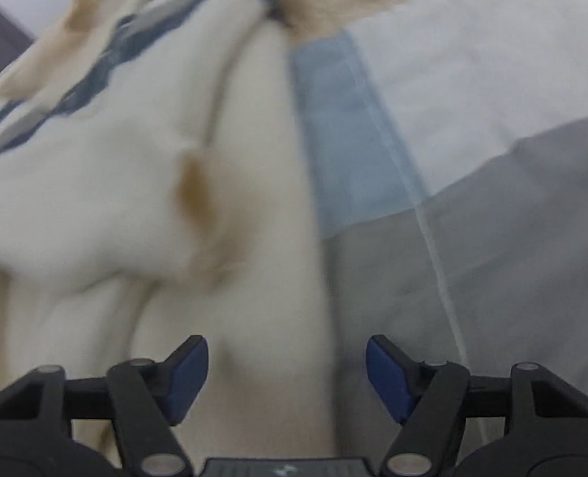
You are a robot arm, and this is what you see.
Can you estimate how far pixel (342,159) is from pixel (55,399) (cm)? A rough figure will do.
It comes to 18 cm.
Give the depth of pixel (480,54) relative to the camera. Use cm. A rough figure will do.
I'd estimate 20 cm.
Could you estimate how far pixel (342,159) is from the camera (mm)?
About 222 mm from the camera.
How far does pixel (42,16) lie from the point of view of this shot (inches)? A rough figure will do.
I'd estimate 41 in.
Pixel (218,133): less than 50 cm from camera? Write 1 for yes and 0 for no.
1
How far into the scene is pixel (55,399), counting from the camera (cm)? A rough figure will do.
7 cm or so.
